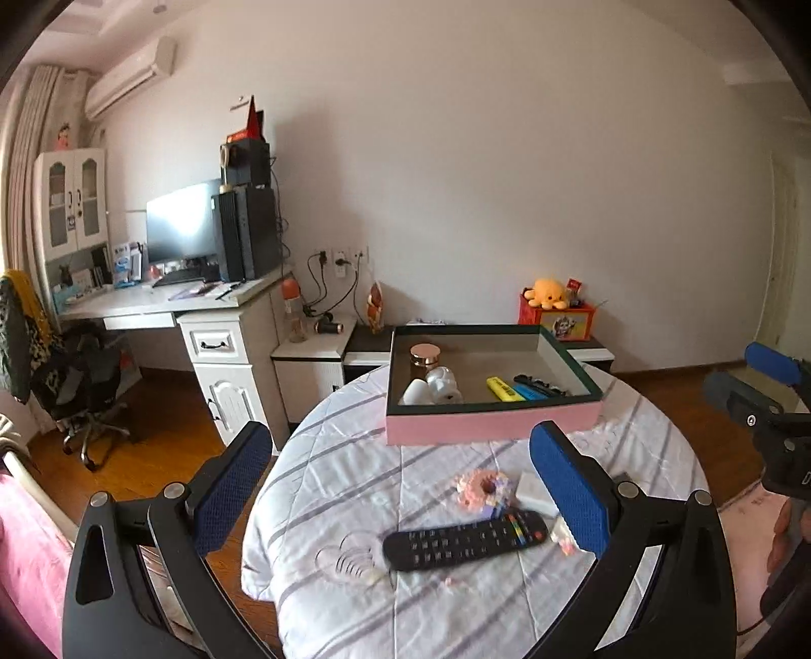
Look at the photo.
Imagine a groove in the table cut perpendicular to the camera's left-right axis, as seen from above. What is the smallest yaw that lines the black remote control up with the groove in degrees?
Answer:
80°
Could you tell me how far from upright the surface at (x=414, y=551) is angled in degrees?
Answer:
86°
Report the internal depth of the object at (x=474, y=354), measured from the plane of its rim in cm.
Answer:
5cm
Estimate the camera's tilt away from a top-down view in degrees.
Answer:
66°
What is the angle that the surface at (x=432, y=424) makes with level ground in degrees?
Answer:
86°
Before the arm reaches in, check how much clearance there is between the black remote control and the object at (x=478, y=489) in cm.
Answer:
1cm
